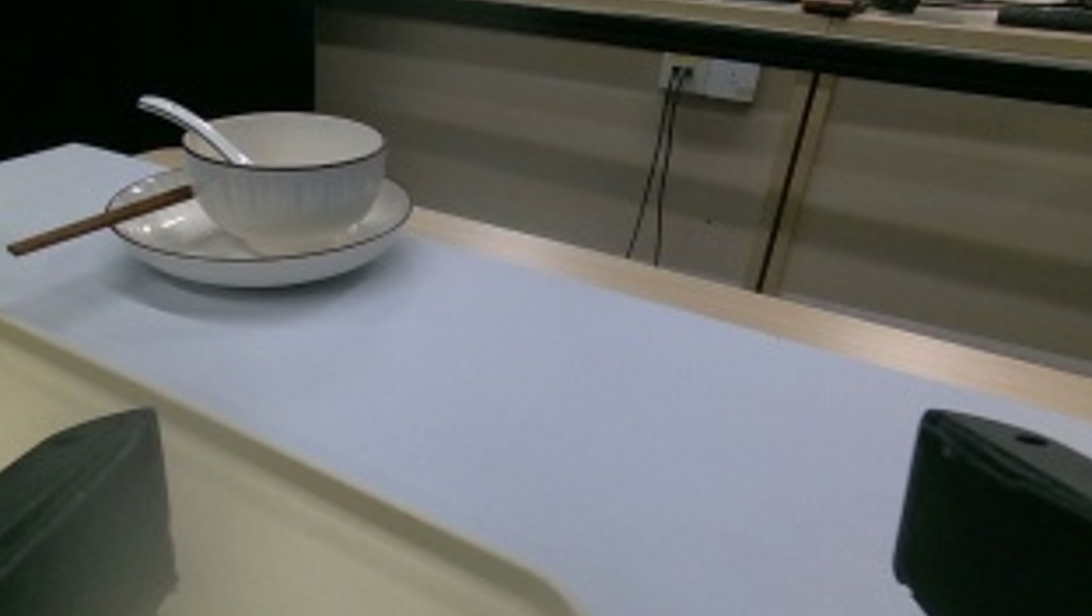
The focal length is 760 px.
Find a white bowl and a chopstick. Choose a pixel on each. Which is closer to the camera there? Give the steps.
White bowl: pixel (288, 201), depth ~ 40.0 cm
Chopstick: pixel (173, 197), depth ~ 45.8 cm
Comparison: 40.0 < 45.8
Answer: white bowl
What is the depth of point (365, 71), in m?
1.678
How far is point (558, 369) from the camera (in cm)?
36.9
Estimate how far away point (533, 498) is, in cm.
28.7
